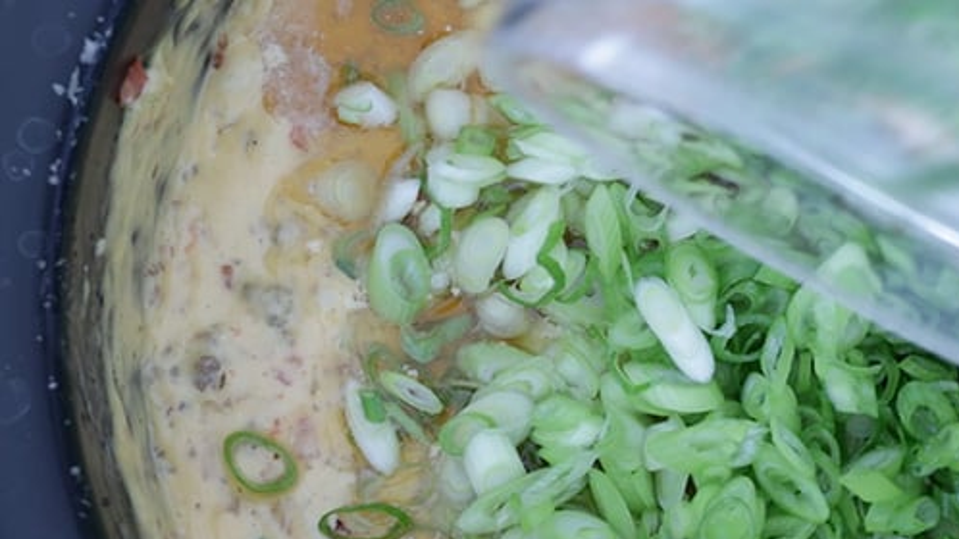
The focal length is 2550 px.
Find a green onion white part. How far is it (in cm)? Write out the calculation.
Location: (674, 328)
Endpoints: (642, 280), (709, 380)
Span in pixels = sqrt((709 - 642)^2 + (380 - 280)^2) = 120 px
True span: about 2.1 cm
Depth = focal length * true span / span in pixels = 2550 * 2.1 / 120 = 44.6 cm
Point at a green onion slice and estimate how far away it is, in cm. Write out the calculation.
Location: (397, 276)
Endpoints: (395, 224), (399, 324)
Span in pixels = sqrt((399 - 395)^2 + (324 - 224)^2) = 100 px
True span: about 1.8 cm
Depth = focal length * true span / span in pixels = 2550 * 1.8 / 100 = 45.9 cm
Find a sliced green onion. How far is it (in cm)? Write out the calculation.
Location: (703, 445)
Endpoints: (644, 453), (761, 439)
Span in pixels = sqrt((761 - 644)^2 + (453 - 439)^2) = 118 px
True span: about 2.1 cm
Depth = focal length * true span / span in pixels = 2550 * 2.1 / 118 = 45.4 cm
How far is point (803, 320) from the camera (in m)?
0.45
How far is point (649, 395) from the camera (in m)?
0.45
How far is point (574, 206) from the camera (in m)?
0.46
